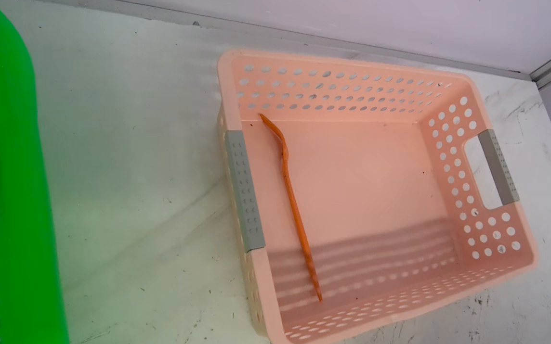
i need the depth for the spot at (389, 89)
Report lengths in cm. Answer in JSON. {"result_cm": 34.9}
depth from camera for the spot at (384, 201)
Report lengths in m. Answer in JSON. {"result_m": 0.357}
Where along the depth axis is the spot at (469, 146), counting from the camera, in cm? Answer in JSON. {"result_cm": 39.6}
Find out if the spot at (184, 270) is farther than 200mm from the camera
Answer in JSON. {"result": true}
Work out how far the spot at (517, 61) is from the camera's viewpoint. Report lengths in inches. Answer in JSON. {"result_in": 23.0}
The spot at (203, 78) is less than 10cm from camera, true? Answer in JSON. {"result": false}
